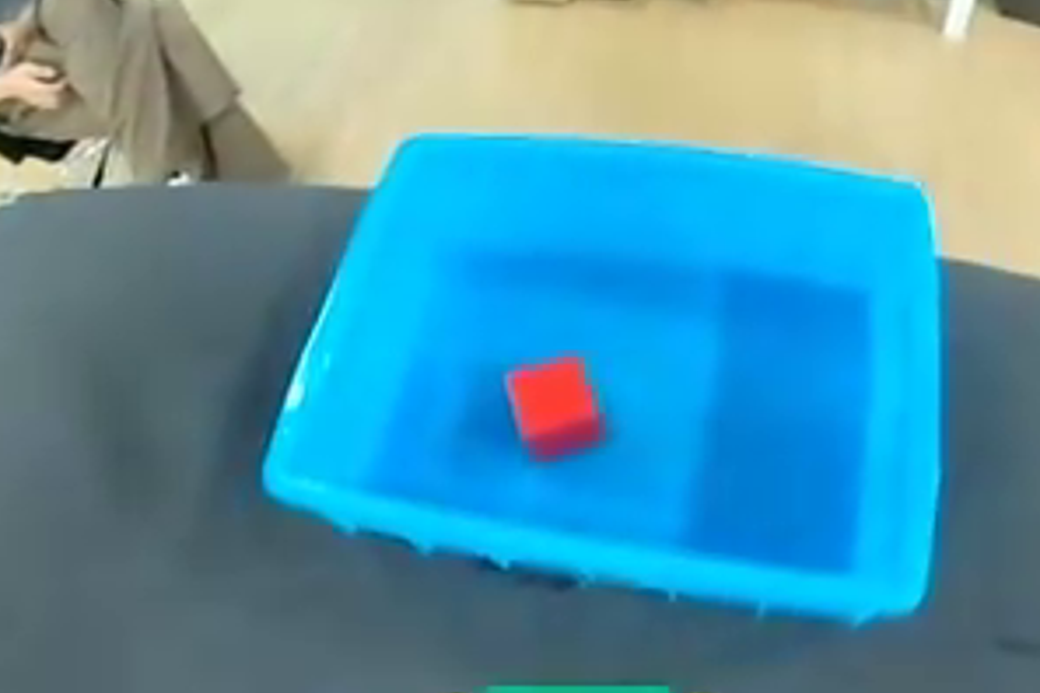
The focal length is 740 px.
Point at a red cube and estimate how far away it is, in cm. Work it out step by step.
Position in the image: (555, 407)
Endpoints: (543, 367), (568, 454)
Apparent size = sqrt((568 - 543)^2 + (454 - 367)^2) = 91 px
Actual size: about 3.6 cm
Distance from the camera = focal length * actual size / apparent size = 740 * 3.6 / 91 = 29.3 cm
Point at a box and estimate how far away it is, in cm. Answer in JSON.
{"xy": [393, 355], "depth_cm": 31.7}
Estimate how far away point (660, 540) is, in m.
0.293
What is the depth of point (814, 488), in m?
0.294
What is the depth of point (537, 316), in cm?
33.6
